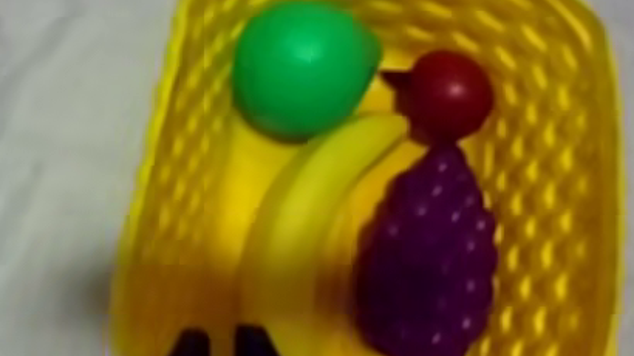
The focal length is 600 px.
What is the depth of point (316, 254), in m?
0.270
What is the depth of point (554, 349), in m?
0.214
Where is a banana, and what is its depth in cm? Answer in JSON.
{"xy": [306, 220], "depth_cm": 27.1}
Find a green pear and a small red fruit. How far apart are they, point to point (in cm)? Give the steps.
Green pear: pixel (300, 70), depth ≈ 23.6 cm
Small red fruit: pixel (446, 93), depth ≈ 26.2 cm
Offset in the image plane ≈ 7.0 cm
Depth offset = 26.2 − 23.6 = 2.6 cm
Distance = √(offset in the image plane² + depth offset²) = √(7.0² + 2.6²) = 7.5 cm
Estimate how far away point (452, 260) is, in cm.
25.8
